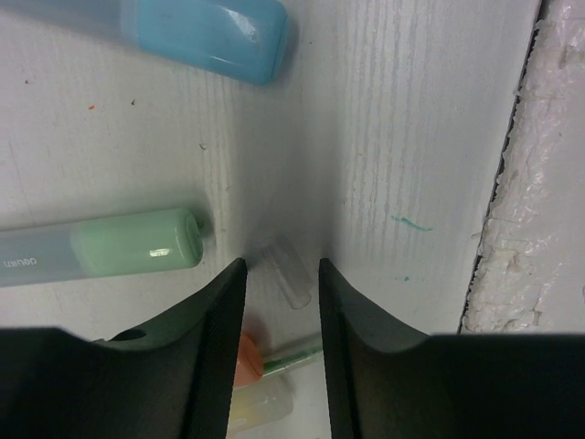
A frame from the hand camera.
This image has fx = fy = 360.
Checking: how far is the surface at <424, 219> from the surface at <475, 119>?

About 0.040 metres.

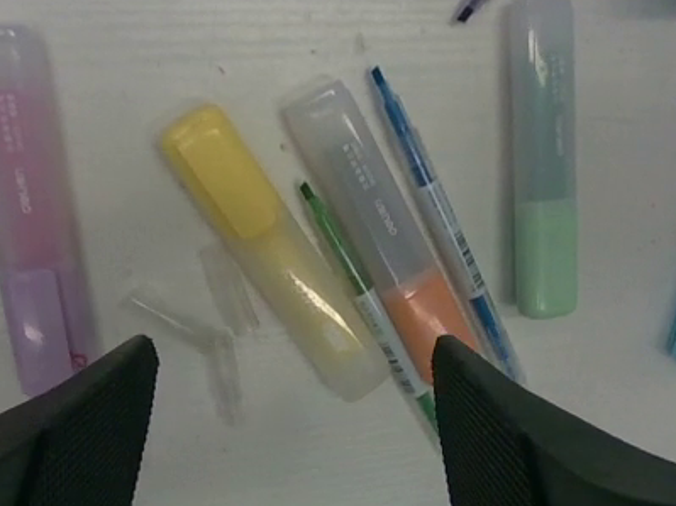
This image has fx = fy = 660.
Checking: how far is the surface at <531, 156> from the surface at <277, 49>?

About 0.099 metres.

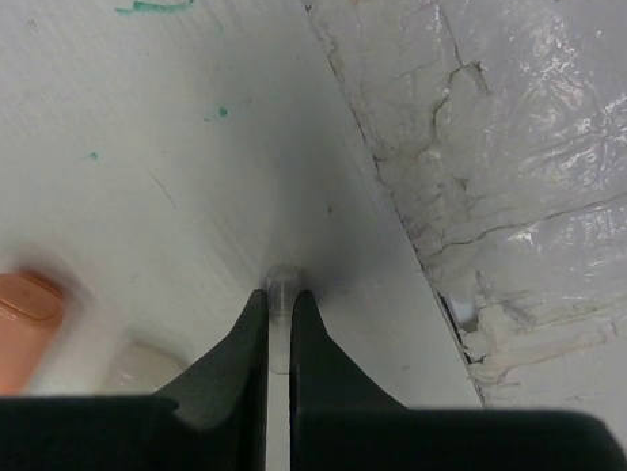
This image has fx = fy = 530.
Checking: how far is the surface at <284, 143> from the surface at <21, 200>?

About 0.074 metres.

